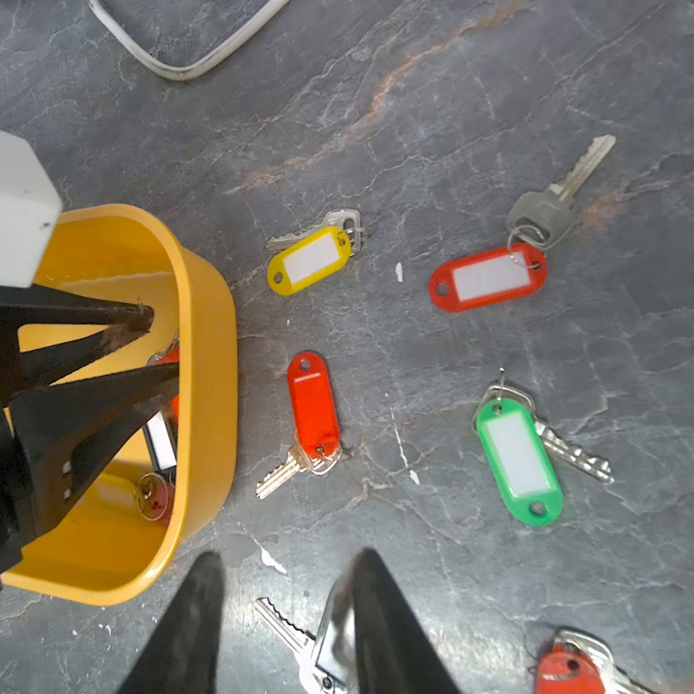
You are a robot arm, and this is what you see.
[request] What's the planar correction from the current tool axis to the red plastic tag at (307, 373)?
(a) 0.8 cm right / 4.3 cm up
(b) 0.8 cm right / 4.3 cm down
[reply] b
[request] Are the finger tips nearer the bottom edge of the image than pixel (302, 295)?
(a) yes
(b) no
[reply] a
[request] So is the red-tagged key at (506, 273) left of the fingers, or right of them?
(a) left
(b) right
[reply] b
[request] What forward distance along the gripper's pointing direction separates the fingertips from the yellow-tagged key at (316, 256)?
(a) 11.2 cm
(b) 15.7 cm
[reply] b
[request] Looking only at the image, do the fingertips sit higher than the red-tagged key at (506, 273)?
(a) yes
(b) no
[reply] b
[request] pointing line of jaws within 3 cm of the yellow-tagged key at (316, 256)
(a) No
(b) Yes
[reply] b
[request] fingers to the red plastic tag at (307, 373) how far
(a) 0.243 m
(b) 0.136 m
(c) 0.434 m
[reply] b
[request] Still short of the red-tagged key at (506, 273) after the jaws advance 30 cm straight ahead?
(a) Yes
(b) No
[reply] b
